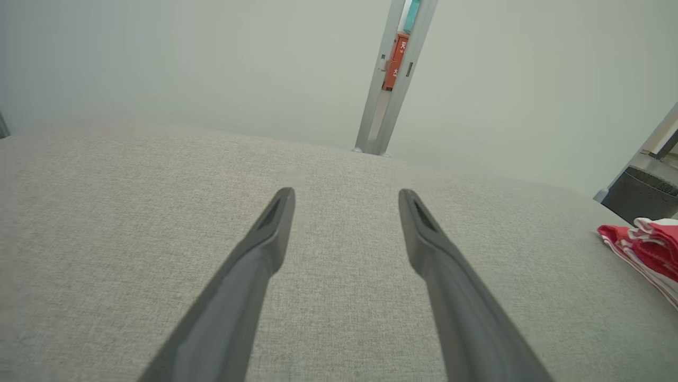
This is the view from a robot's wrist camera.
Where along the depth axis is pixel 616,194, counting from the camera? Approximately 37.6 in.
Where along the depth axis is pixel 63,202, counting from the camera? Approximately 9.0 in.
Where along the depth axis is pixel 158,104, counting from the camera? Approximately 26.1 in.
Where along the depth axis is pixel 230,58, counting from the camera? Approximately 24.3 in.
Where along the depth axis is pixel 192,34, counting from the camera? Approximately 22.9 in.
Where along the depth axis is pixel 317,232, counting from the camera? Approximately 10.3 in.
